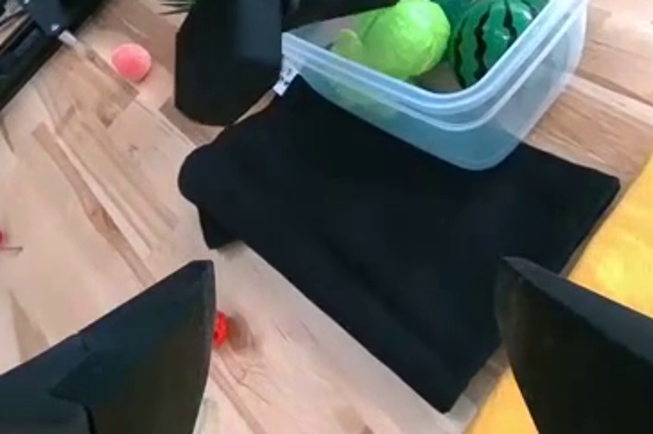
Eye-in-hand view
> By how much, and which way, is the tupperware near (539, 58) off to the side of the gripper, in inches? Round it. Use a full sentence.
The lateral shift required before the jaws line up with the tupperware near (539, 58) is 4 inches to the right.
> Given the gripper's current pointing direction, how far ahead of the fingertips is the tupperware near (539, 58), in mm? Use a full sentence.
The forward distance from the fingertips along the tool axis to the tupperware near (539, 58) is 178 millimeters.
